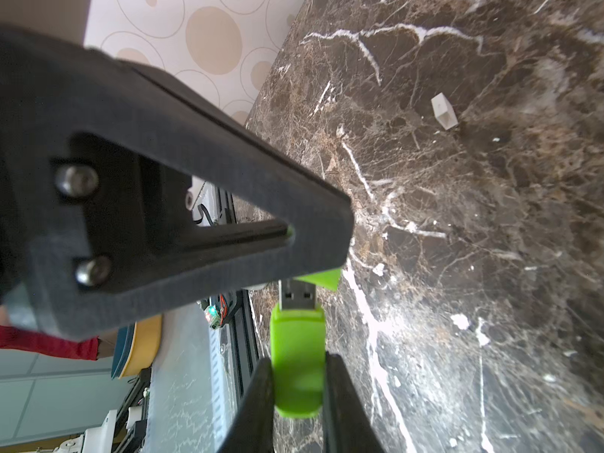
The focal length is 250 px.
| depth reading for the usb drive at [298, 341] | 8.4 centimeters |
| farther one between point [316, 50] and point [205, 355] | point [205, 355] |
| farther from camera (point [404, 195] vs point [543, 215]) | point [404, 195] |
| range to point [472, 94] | 17.4 centimeters |
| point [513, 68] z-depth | 15.7 centimeters |
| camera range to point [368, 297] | 20.2 centimeters |
